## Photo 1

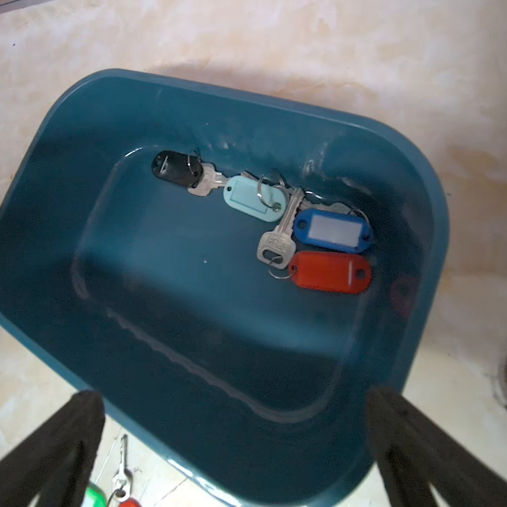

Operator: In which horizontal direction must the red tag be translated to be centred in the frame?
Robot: Left.
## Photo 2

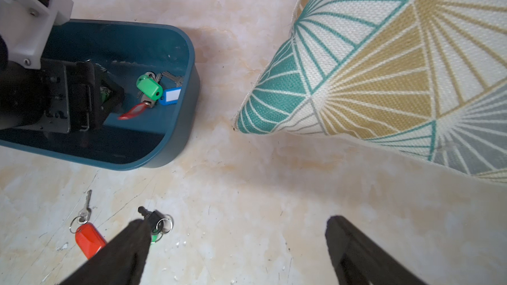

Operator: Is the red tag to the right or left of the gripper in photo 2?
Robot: Left.
